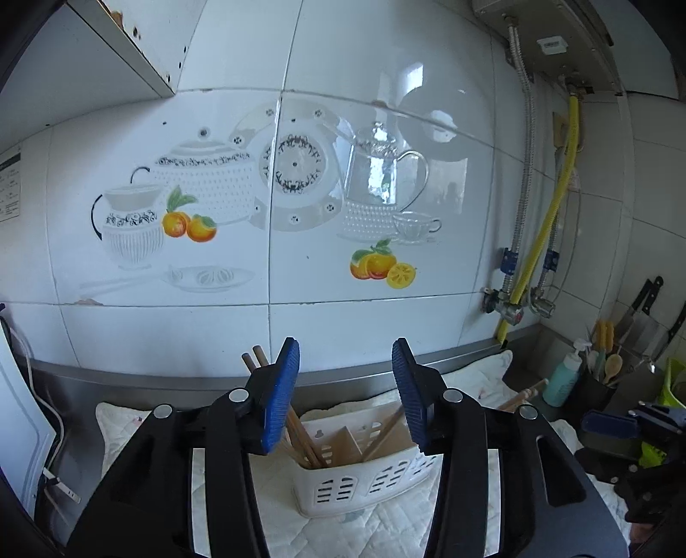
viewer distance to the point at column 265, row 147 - 24.9 cm
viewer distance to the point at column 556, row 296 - 51.5 cm
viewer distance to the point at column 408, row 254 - 35.1 cm
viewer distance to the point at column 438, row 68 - 27.2 cm
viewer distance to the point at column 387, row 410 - 27.2 cm
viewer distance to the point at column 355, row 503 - 23.3 cm
